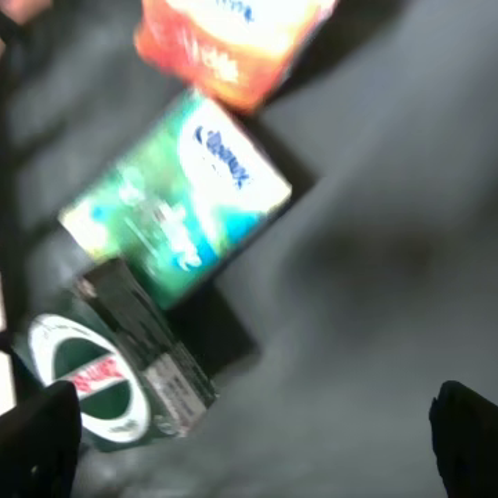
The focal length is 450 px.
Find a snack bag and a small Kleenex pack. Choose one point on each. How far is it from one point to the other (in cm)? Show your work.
Snack bag: at (226, 42), depth ≈ 14.0 cm
Small Kleenex pack: at (188, 192), depth ≈ 16.3 cm
Gap across the image ≈ 4.7 cm
Depth gap = 16.3 − 14.0 = 2.3 cm
Straight-line distance = √(gap across the image² + depth gap²) = √(4.7² + 2.3²) = 5.2 cm
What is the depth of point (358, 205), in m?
0.19
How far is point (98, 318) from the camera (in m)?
0.14
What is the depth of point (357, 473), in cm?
19.7
